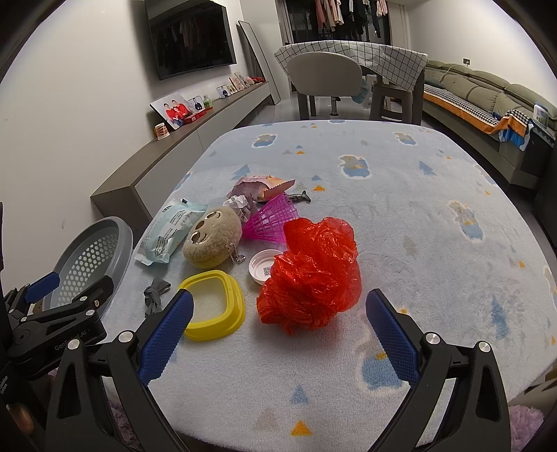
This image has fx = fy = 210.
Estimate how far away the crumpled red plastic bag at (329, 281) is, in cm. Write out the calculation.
True size ≈ 6.9 cm
Endpoints: (273, 261), (361, 293)
Size in the image = √((361 - 273)² + (293 - 261)²) = 94 px
Depth = focal length × true size / size in the image = 210 × 6.9 / 94 = 15.4 cm
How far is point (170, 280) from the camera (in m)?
0.229
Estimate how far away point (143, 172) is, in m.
0.650
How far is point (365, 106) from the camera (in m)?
2.229
